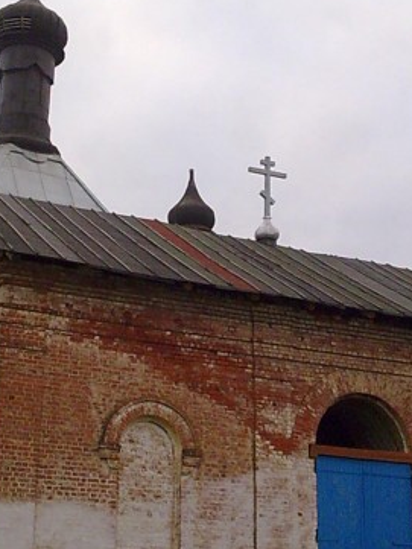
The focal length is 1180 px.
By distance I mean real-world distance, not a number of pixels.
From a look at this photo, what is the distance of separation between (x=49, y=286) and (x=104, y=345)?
87 cm

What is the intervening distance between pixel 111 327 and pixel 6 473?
198 cm

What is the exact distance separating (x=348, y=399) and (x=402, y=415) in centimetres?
68

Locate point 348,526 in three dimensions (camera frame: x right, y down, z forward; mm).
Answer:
(1646, 2910, 13655)

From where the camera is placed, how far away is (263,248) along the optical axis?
16397mm

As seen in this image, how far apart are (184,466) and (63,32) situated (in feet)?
39.1

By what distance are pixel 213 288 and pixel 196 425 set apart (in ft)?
4.99

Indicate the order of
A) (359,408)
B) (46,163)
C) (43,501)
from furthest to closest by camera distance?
(46,163)
(359,408)
(43,501)

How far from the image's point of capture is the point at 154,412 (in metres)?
12.7

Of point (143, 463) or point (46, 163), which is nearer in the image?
point (143, 463)

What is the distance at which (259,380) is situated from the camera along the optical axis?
13464 millimetres

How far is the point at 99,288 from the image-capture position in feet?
41.7

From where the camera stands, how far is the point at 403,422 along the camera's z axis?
14303mm

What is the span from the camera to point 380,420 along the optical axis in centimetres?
1463

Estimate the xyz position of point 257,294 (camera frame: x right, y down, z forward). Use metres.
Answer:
(0.58, 0.22, 13.37)

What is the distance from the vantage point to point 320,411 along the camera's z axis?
13.8 metres

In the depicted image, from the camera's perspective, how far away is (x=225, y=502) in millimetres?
12883

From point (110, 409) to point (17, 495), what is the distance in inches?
54.1

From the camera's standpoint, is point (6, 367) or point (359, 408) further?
point (359, 408)

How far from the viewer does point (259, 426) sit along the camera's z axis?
13.3 m

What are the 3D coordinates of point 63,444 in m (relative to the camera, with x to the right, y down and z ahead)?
(-1.47, 1.75, 12.09)

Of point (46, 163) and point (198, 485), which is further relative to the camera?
point (46, 163)

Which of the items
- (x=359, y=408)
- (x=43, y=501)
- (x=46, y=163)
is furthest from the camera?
(x=46, y=163)
